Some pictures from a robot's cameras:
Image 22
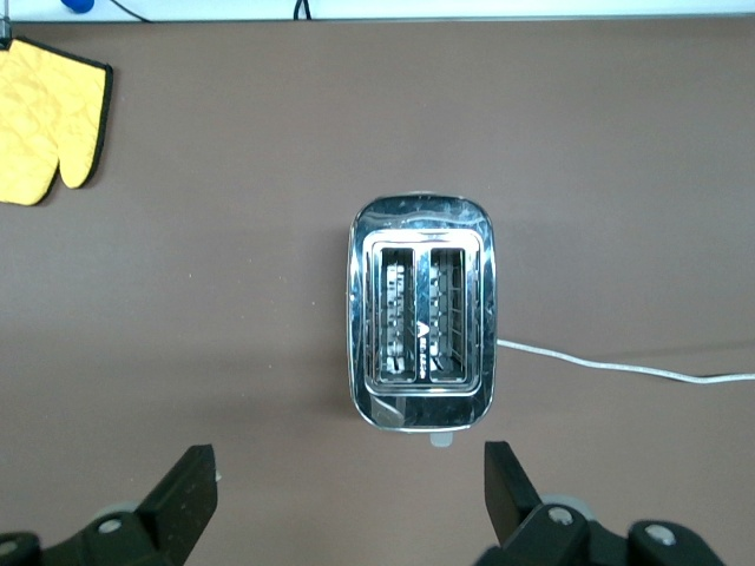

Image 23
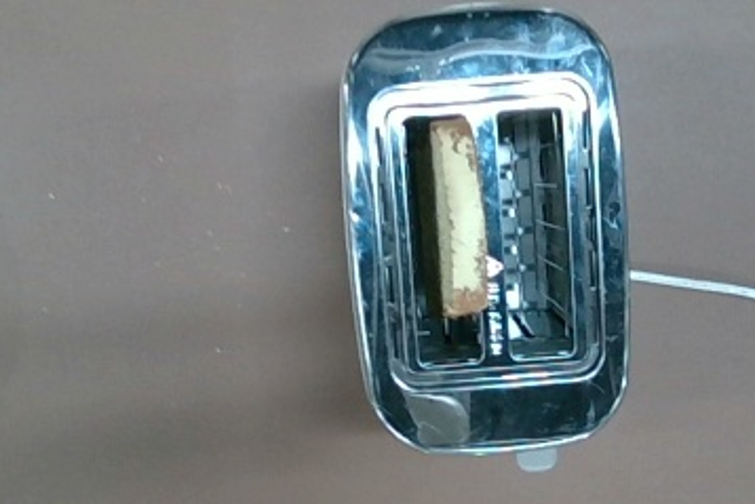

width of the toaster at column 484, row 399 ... 15.6 centimetres.
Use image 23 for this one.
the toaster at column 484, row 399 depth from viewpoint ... 46.1 centimetres.
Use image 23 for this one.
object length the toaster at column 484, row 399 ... 24.9 centimetres.
